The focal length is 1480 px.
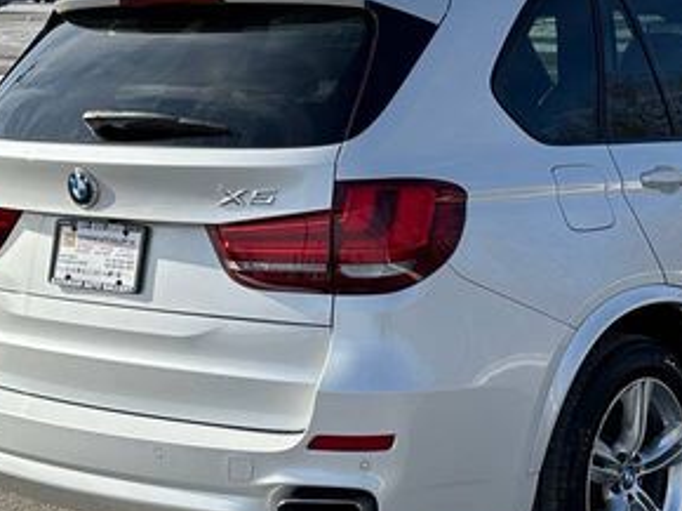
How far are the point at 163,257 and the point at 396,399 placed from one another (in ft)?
2.25

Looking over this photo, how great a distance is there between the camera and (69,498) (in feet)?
12.6

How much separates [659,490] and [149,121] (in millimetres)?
1743

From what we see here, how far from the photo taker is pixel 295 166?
11.3 feet

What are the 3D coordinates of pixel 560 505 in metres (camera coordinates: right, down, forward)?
(0.56, 0.63, 3.74)

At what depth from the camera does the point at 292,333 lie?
3.45 meters

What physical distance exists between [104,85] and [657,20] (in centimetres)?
164

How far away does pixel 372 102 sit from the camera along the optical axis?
3.53 m

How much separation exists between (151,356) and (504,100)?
1084 mm

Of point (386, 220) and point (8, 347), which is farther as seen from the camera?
point (8, 347)

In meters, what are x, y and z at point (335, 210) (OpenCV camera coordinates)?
(-0.01, -0.10, 3.41)

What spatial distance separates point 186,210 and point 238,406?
479mm

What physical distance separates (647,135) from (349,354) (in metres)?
1.24

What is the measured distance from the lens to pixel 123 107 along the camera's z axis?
3873 millimetres

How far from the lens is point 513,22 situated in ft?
12.7

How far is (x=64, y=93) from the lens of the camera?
161 inches

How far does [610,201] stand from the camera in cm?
386

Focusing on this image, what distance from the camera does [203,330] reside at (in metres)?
3.57

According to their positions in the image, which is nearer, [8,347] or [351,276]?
[351,276]

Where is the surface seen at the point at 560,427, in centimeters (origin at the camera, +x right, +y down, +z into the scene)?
(56, 44, 374)
